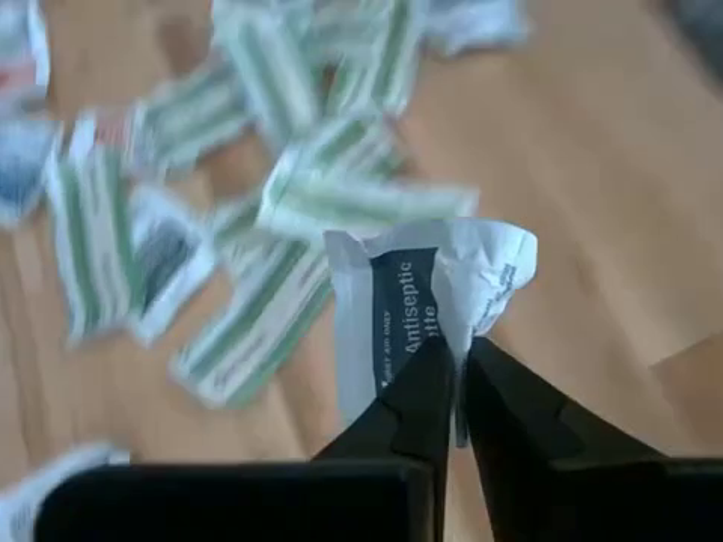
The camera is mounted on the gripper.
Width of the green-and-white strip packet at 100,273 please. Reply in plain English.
1.3 inches
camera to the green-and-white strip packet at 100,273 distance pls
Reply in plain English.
About 8.0 inches from the camera.
